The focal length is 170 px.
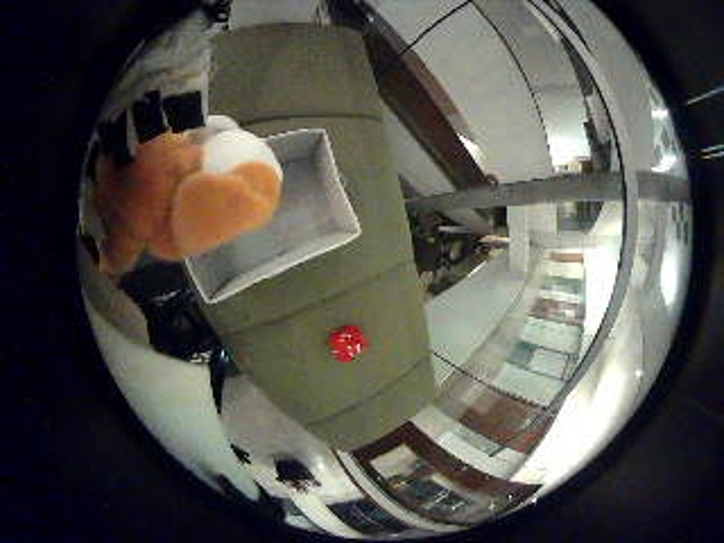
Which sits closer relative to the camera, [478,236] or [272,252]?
[272,252]

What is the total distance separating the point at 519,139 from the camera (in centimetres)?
269.7

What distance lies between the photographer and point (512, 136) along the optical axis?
2.762 meters

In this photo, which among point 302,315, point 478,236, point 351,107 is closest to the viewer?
point 302,315

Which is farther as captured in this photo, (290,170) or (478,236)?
(478,236)

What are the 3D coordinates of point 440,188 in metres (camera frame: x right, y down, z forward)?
(1.853, -1.327, 5.319)

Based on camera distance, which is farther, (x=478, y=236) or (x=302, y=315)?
(x=478, y=236)

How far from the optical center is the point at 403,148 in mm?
4459

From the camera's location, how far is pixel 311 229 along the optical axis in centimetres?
44.8

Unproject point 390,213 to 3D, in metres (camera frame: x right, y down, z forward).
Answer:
(0.025, -0.058, 0.618)

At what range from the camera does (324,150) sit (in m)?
0.332

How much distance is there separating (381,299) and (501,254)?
651.9 centimetres

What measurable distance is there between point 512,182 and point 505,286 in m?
2.734

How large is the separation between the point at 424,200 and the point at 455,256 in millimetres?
2561

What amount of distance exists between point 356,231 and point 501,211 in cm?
731.1

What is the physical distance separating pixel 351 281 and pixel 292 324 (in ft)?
0.762

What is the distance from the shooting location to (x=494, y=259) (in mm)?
5224

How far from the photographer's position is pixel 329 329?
0.492 meters

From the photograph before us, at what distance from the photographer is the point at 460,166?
5.424 metres

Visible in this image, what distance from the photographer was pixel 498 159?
3472 mm

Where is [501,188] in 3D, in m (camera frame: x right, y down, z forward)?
(3.206, -1.103, 3.976)

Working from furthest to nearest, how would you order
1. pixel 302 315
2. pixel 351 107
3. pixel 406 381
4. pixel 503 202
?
pixel 503 202 → pixel 406 381 → pixel 351 107 → pixel 302 315

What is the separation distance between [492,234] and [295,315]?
7.456 meters
